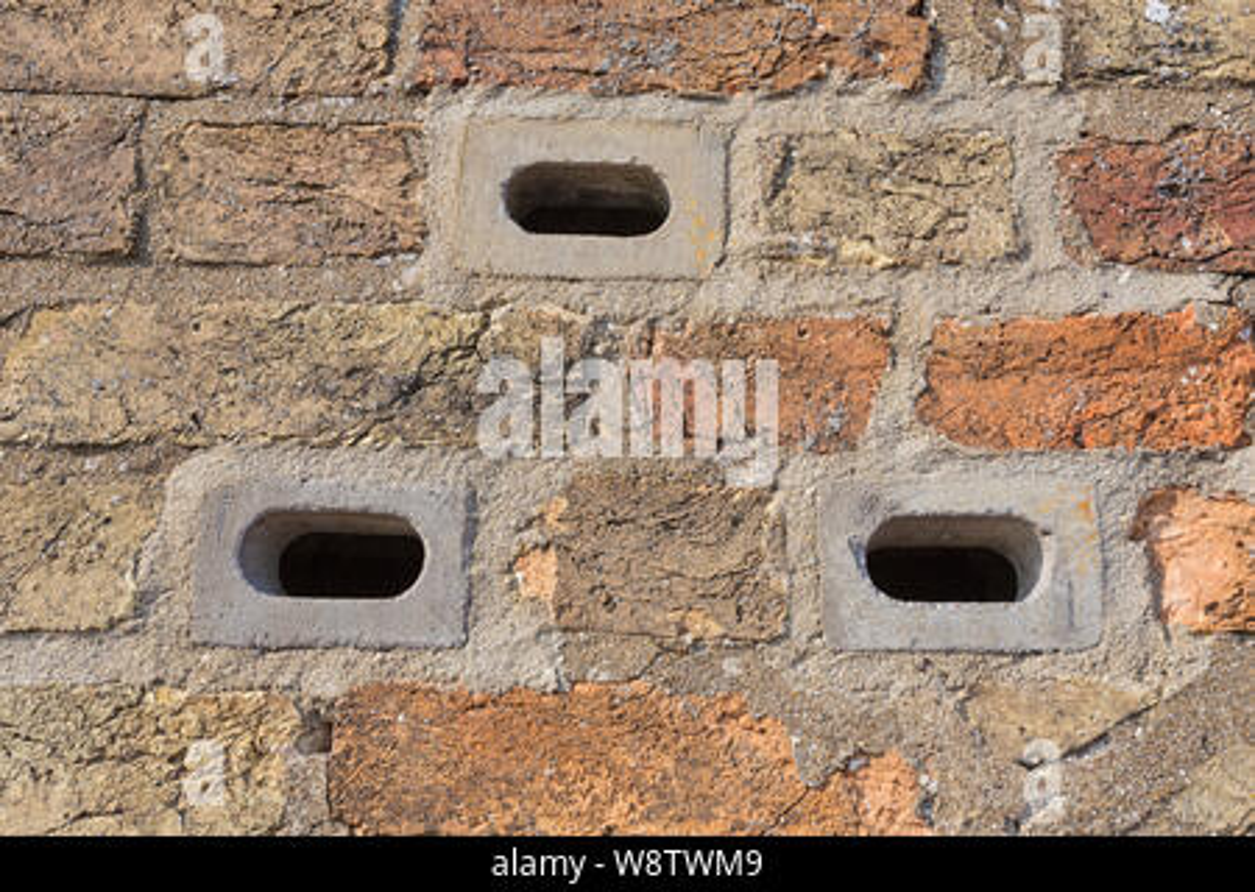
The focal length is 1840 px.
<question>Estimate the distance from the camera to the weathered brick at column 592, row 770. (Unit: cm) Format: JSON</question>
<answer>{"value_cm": 66.2}</answer>
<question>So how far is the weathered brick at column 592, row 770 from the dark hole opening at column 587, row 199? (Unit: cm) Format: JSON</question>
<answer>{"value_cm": 23.0}</answer>
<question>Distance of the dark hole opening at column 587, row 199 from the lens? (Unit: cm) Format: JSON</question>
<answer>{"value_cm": 73.9}</answer>
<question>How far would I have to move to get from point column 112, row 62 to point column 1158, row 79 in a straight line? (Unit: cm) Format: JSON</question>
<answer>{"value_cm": 40.9}</answer>
